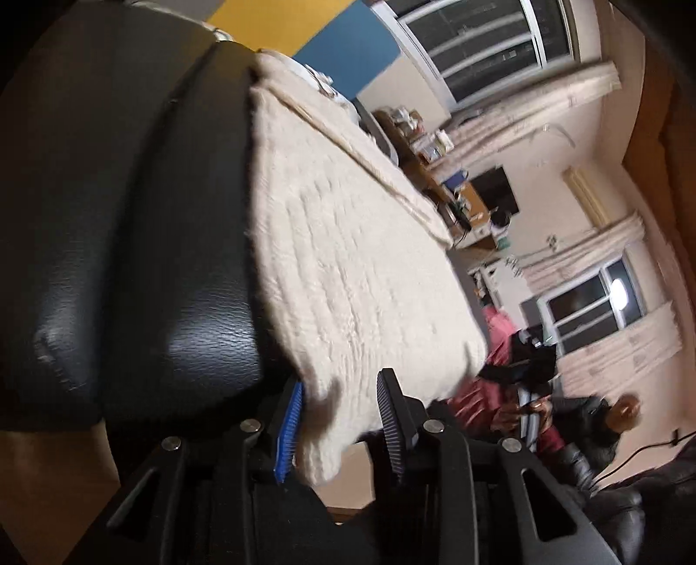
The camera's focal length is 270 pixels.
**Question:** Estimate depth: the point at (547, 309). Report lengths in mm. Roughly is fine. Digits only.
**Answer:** 2393

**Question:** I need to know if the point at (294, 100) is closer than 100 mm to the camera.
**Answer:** no

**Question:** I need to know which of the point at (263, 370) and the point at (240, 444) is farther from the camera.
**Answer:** point at (263, 370)

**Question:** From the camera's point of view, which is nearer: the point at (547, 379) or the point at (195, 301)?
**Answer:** point at (195, 301)

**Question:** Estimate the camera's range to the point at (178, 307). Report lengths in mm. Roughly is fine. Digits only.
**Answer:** 99

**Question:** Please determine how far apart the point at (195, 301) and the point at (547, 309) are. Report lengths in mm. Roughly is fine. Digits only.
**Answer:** 3322

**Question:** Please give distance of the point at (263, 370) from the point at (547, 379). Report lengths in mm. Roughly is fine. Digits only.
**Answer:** 431

